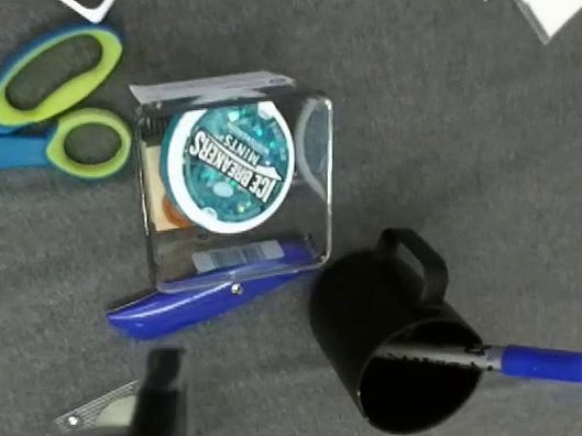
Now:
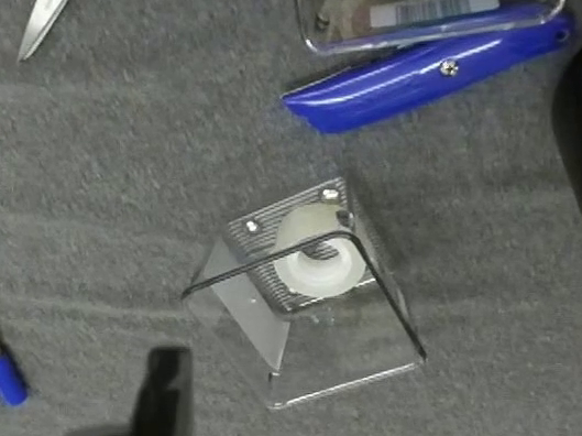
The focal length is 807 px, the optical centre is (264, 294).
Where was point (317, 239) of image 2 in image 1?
hidden
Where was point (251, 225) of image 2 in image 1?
[72, 419]
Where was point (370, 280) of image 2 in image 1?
out of view
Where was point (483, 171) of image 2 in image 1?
[259, 359]
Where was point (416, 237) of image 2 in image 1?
[210, 415]
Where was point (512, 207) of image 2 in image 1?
[280, 384]
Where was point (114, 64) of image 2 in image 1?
out of view
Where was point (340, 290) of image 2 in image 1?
out of view
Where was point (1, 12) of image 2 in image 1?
out of view
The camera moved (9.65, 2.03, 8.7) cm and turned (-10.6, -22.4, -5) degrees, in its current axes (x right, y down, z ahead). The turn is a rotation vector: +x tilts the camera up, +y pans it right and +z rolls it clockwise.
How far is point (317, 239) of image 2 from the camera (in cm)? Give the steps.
In image 1: hidden, so can't triangulate
Depth ≈ 39.8 cm
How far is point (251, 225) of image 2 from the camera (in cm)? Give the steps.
In image 1: (72, 419)
Lens distortion: small
With the camera's turn undone = (72, 419) rotated by (10.6, 22.4, 5) degrees = (389, 263)
Parallax in x = 389 − 251 = 138 px
Pixels from centre = 389 − 264 = 125 px
Depth = (focal length × move right − pixels from centre × move ahead) ÷ parallax = (807 × 9.65 − 125 × 8.7) ÷ 138 = (7787.55 − 1087.5) ÷ 138 = 6700.05 ÷ 138 = 48.6 cm
